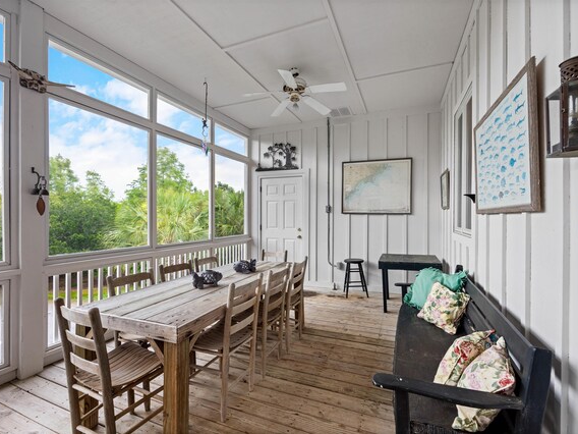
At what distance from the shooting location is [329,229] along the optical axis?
5119mm

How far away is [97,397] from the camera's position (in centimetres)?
147

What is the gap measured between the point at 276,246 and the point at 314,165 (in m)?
1.76

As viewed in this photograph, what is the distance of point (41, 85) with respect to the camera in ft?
8.03

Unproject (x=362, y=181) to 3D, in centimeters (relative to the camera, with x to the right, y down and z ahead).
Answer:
(131, -62, 486)

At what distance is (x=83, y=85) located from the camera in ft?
9.46

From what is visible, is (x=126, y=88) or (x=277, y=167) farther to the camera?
(x=277, y=167)

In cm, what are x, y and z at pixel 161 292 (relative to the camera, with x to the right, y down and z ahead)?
(-98, 58, 215)

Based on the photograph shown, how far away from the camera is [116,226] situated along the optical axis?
130 inches

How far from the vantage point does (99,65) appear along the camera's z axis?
9.97 ft

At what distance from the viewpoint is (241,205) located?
563 cm

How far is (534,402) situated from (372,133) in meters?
4.39

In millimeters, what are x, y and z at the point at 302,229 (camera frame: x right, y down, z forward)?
(270, 245, 5320)

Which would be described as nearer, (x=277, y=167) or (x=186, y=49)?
(x=186, y=49)

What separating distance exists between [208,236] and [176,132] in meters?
1.69

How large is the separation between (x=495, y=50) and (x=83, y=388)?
3281 mm

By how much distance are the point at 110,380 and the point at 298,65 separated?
3.41 metres

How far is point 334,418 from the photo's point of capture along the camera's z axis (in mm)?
1847

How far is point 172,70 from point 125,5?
1.06m

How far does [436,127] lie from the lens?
14.5 feet

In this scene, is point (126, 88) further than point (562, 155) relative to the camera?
Yes

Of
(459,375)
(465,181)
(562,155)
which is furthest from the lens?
(465,181)

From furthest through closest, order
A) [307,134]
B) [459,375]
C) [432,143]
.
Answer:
[307,134] → [432,143] → [459,375]
